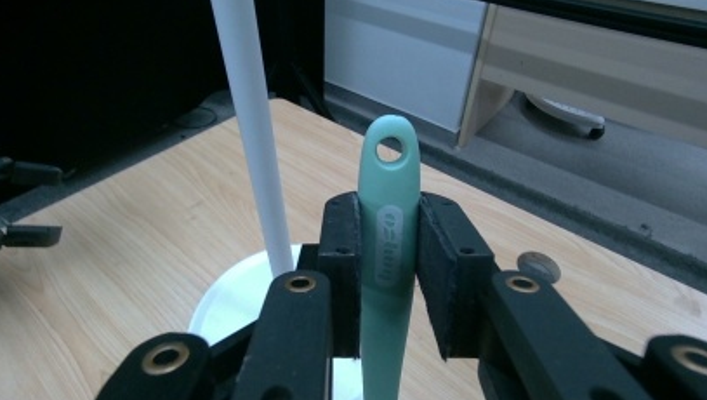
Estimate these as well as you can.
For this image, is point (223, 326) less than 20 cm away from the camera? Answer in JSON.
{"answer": false}
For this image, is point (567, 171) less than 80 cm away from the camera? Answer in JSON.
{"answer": false}
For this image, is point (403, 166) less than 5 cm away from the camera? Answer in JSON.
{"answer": false}
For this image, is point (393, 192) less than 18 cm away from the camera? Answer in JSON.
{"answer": true}
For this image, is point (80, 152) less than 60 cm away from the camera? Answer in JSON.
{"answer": false}
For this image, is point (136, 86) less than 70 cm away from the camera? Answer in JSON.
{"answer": false}
